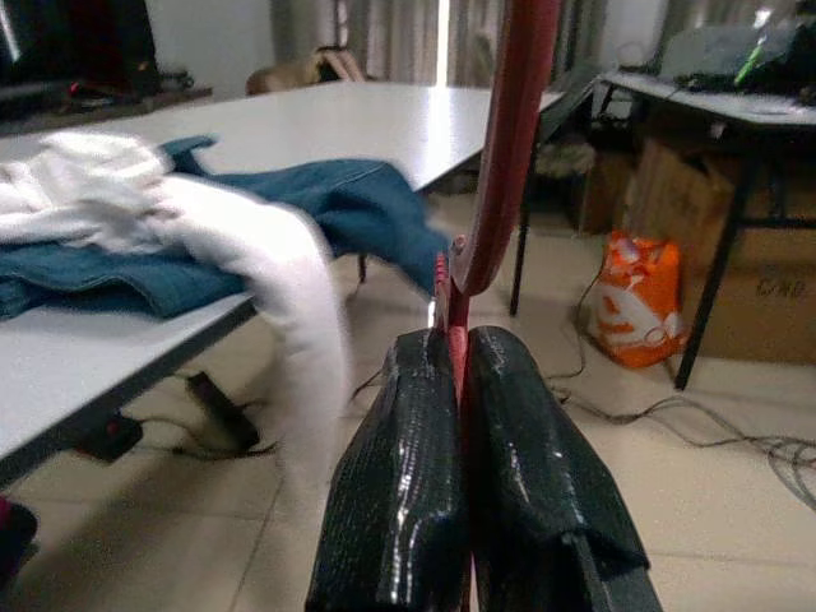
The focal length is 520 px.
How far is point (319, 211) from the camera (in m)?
0.411
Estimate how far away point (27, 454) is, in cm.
24.1
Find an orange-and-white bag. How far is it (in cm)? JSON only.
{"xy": [635, 325], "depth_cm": 128.2}
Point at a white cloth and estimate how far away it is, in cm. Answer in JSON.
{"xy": [103, 190], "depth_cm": 34.2}
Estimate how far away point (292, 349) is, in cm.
33.4
